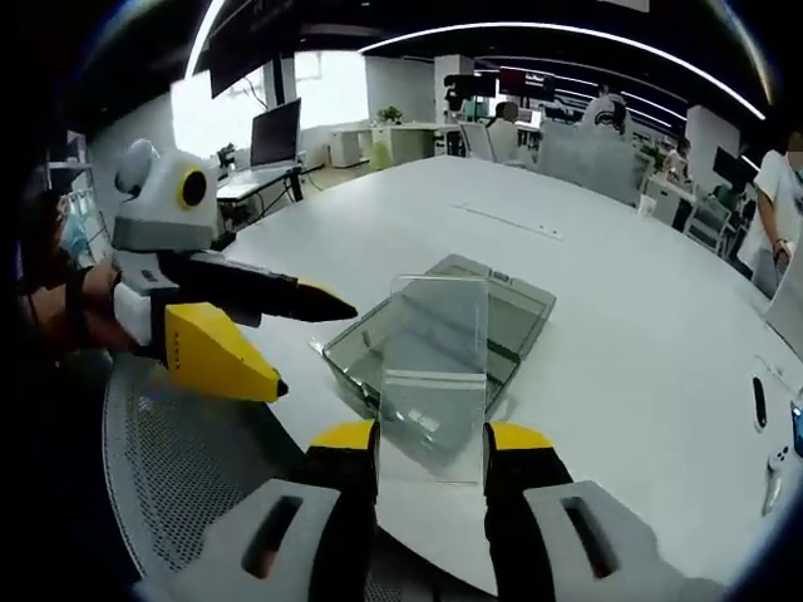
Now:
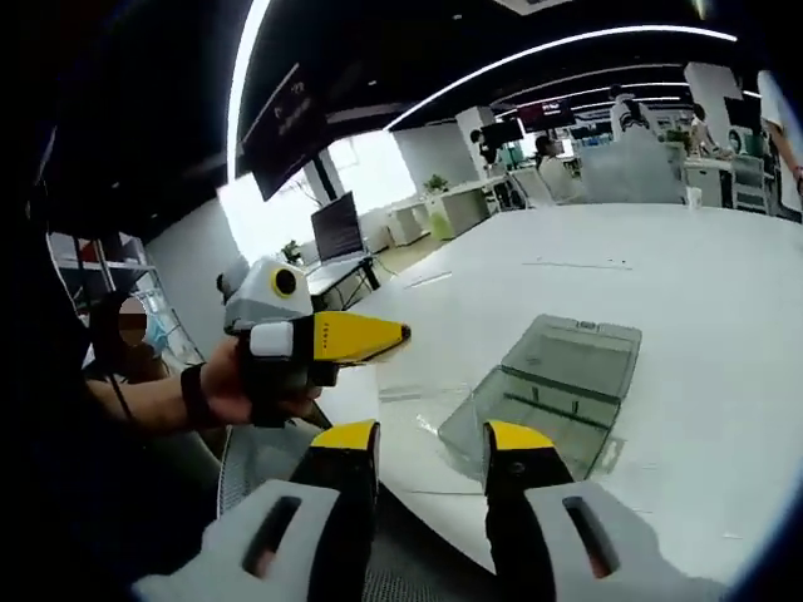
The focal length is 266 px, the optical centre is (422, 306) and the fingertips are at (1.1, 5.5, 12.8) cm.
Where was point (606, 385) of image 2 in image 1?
[508, 340]
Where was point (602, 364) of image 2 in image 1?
[508, 318]
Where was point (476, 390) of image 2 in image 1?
[371, 315]
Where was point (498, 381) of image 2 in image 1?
[397, 311]
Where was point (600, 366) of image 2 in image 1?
[505, 320]
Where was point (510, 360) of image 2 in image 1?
[411, 291]
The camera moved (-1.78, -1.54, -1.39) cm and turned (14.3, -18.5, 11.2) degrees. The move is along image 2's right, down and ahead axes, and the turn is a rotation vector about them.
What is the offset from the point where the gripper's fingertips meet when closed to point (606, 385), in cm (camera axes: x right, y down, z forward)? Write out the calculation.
Match in image 1: (508, 340)
Lens distortion: too large to triangulate
Depth ≈ 24.7 cm
Right of the camera ≈ 21.7 cm
Down from the camera ≈ 9.4 cm
From the fingertips = (right, down, depth) - fingertips = (21.7, 9.4, 24.7) - (1.1, 5.5, 12.8) = (20.6, 3.9, 11.9) cm
Is that point where the fingertips would close? no
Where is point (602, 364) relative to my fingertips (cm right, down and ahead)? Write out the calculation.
Match in image 1: (508, 318)
Lens distortion: too large to triangulate
Depth ≈ 27.9 cm
Right of the camera ≈ 23.3 cm
Down from the camera ≈ 7.5 cm
From the fingertips = (right, down, depth) - fingertips = (23.3, 7.5, 27.9) - (1.1, 5.5, 12.8) = (22.2, 2.0, 15.1) cm
Is that point where the fingertips would close? no
